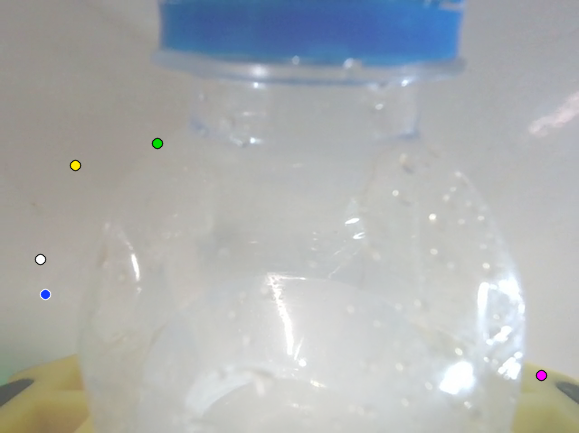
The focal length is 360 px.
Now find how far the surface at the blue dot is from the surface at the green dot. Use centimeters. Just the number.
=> 8.0
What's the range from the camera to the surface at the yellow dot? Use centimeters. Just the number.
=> 9.0
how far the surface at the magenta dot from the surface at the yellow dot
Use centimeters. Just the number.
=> 11.4
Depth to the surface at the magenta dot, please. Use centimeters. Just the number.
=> 6.7
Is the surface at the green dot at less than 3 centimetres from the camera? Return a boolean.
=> false
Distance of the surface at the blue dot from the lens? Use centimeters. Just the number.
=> 12.2
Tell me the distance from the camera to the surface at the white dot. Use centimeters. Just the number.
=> 11.2
